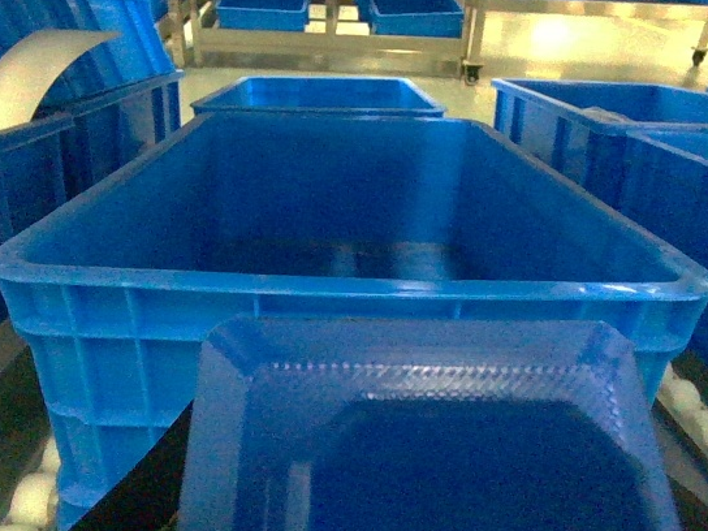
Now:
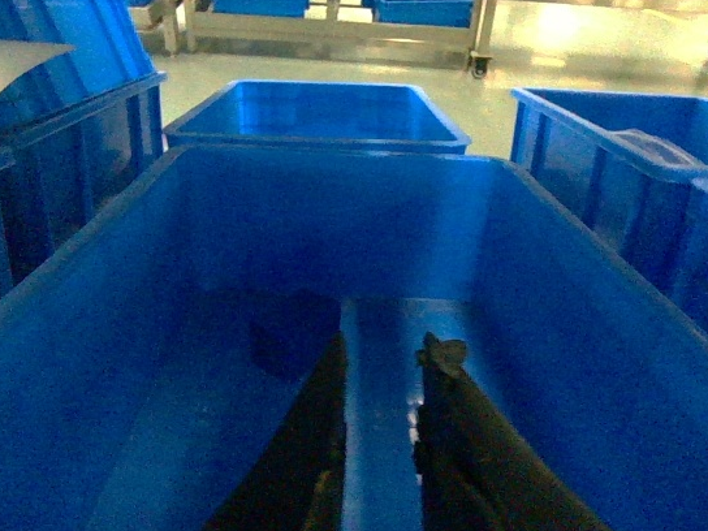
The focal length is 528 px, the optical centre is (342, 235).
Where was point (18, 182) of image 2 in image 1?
[74, 145]
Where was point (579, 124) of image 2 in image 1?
[544, 100]
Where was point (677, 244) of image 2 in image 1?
[619, 185]
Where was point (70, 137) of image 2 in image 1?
[111, 114]
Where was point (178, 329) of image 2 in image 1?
[207, 260]
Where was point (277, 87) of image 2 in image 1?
[283, 82]
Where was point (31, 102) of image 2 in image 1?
[82, 83]
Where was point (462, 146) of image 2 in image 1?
[440, 112]
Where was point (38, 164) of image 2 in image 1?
[88, 132]
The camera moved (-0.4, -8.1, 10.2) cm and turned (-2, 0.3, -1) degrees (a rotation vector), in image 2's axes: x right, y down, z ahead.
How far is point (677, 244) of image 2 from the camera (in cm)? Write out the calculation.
Match in image 1: (619, 185)
Lens distortion: small
Corrected for the turn = (619, 185) rotated by (2, -0.3, 1) degrees = (618, 171)
Disparity in y = 171 - 244 = -73 px
Pixels from centre = 171 - 235 = -64 px
Depth = (focal length * move down - pixels from centre * move ahead) / disparity = (528 * (-8.1) - (-64) * 10.2) / (-73) = (-4276.8 - (-652.8)) / (-73) = -3624 / (-73) = 49.6 cm
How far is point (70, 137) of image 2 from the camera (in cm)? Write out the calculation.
Match in image 1: (111, 114)
Lens distortion: small
Corrected for the turn = (111, 114) rotated by (2, -0.3, 1) degrees = (108, 90)
Disparity in y = 90 - 137 = -47 px
Pixels from centre = 90 - 235 = -145 px
Depth = (focal length * move down - pixels from centre * move ahead) / disparity = (528 * (-8.1) - (-145) * 10.2) / (-47) = (-4276.8 - (-1479)) / (-47) = -2797.8 / (-47) = 59.5 cm
